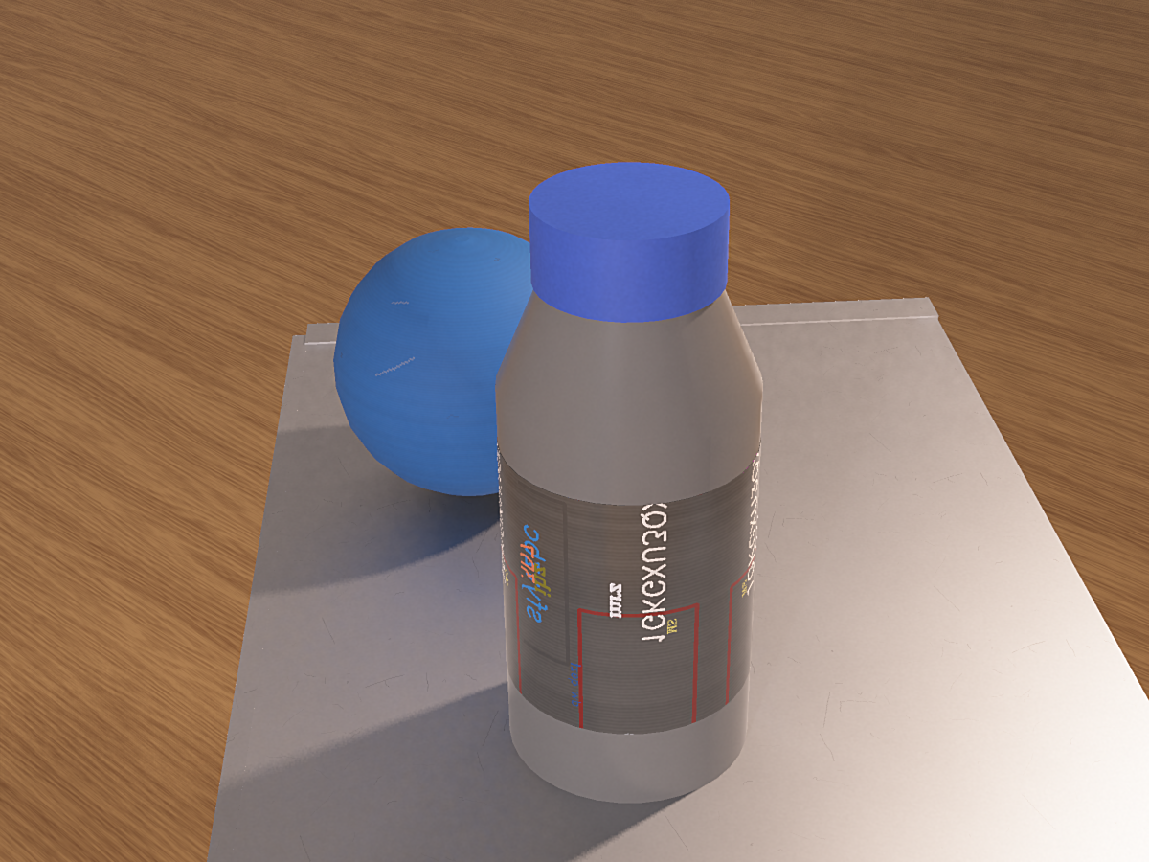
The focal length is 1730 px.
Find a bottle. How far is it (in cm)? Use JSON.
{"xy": [628, 487], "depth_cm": 25.9}
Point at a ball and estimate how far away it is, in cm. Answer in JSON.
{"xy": [433, 355], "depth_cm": 33.9}
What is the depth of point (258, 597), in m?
0.34
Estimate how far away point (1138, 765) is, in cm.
29.7
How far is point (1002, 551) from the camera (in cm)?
35.3
